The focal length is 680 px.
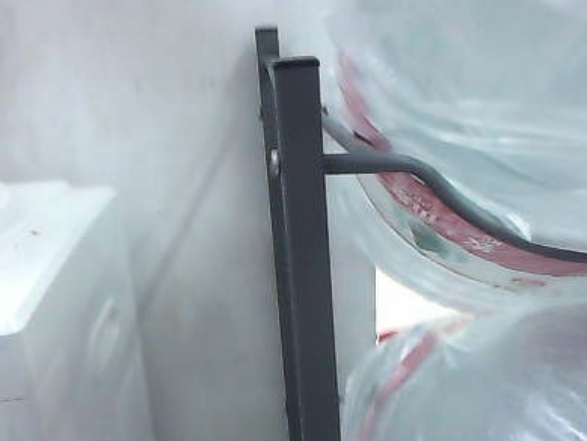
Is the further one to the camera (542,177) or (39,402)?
(39,402)

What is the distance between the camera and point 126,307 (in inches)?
24.68

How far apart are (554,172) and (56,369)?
0.991 ft

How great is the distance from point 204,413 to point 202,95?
1.086ft

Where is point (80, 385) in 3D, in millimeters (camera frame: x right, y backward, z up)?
(-141, -461, -110)

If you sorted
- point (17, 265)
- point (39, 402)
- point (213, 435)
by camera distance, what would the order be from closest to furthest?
point (39, 402), point (17, 265), point (213, 435)

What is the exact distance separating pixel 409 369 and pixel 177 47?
34.9cm

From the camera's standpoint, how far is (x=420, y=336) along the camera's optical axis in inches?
20.90

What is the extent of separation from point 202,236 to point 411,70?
1.273 feet

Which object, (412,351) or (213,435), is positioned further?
(213,435)

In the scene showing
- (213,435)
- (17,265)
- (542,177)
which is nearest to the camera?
(542,177)

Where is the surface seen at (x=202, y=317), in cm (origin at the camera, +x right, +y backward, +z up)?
(-9.1, -69.5, -9.9)

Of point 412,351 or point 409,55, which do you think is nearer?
point 409,55

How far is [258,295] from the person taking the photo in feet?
2.267

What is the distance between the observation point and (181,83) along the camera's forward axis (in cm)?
62.8

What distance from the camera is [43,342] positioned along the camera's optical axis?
39.4 cm

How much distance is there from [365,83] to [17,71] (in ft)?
1.330

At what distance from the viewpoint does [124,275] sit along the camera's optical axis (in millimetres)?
629

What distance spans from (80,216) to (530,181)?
1.127 ft

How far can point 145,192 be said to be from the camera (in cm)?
65.4

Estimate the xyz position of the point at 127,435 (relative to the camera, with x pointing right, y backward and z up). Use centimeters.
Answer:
(-14.3, -59.2, -18.5)

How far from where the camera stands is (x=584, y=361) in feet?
1.054

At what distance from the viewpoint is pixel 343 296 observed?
0.707m
